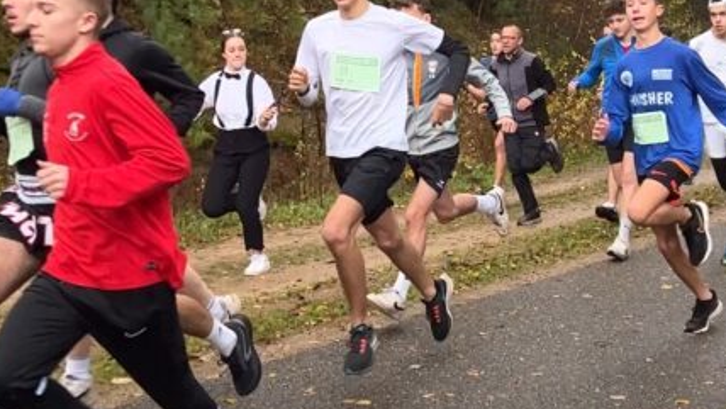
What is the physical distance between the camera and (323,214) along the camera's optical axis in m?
13.5

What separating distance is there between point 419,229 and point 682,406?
2460 mm

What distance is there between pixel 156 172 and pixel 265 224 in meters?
9.16

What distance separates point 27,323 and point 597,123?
208 inches

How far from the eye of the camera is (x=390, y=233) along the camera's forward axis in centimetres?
658

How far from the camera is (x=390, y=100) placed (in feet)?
21.1

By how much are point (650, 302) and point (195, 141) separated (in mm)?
10771

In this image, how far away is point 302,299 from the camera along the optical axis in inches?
347

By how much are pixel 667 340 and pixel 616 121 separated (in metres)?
1.63

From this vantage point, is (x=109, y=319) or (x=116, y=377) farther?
(x=116, y=377)

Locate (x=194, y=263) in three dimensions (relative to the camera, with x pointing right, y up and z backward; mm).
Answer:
(-1589, -555, -10869)

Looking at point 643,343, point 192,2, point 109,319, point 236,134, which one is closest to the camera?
point 109,319

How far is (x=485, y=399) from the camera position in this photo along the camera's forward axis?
6074mm

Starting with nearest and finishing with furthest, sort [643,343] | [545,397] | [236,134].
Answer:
[545,397]
[643,343]
[236,134]

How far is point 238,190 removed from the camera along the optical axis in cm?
1000

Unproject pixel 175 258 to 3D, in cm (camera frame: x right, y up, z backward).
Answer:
(-68, -20, -421)

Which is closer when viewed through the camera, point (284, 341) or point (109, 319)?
point (109, 319)

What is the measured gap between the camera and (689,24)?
42376 mm

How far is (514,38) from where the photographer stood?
12516 millimetres

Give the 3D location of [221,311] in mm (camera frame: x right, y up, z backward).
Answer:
(-691, -521, -5645)

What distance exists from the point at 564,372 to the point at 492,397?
666 millimetres

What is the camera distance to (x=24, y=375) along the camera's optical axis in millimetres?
4014
